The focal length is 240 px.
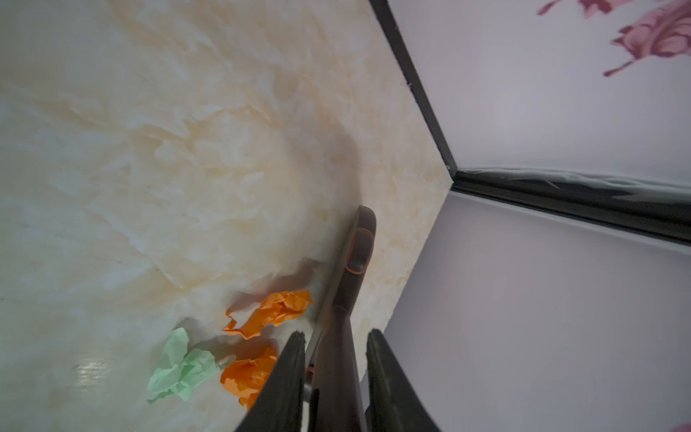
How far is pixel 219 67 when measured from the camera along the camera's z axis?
15.6cm

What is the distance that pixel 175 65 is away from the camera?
5.56 inches

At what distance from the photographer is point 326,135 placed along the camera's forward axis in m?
0.223

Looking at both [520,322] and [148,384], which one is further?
[520,322]

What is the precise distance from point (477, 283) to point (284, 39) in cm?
42.5

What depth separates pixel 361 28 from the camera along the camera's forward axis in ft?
0.725

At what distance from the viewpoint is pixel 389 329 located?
45.3 cm

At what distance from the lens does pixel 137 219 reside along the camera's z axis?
147 mm

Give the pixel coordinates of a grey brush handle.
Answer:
(357, 247)

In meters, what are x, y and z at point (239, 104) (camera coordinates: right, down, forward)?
(-0.067, -0.065, 0.169)

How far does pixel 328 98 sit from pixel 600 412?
445 mm

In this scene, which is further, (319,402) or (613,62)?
(613,62)

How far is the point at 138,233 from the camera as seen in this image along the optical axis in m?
0.149

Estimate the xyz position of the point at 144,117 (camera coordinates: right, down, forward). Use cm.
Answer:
(-10.9, -4.7, 13.8)

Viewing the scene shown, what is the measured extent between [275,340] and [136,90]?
0.220m

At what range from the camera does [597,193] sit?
13.38 inches

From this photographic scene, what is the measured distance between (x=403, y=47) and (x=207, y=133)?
0.239 m

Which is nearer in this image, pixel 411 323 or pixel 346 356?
pixel 346 356
